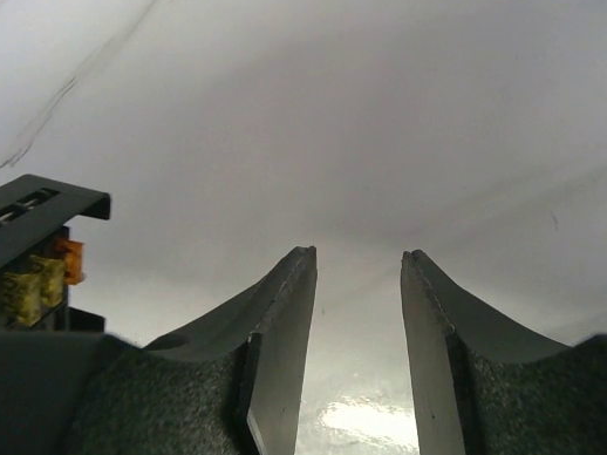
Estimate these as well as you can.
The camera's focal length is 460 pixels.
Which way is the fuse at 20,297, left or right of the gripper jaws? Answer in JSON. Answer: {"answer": "left"}
